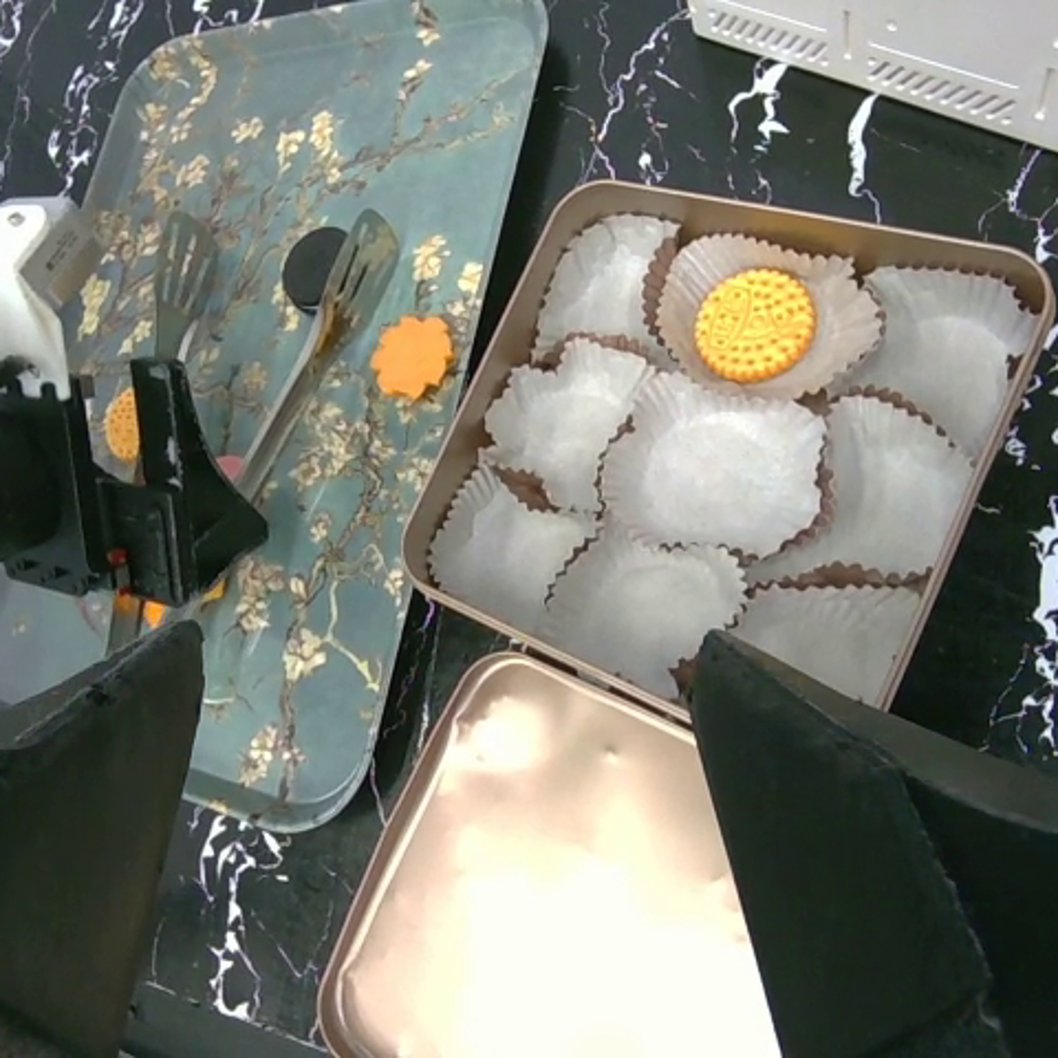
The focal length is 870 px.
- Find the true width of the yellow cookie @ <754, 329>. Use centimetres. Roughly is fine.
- 5 cm
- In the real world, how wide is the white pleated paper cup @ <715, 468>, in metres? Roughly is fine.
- 0.08 m
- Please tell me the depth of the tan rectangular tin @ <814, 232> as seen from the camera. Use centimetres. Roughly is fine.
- 32 cm
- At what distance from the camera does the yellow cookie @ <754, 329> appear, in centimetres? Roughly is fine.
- 35 cm
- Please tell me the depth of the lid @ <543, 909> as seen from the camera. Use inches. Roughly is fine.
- 13 in
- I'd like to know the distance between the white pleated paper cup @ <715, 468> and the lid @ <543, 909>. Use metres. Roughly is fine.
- 0.19 m
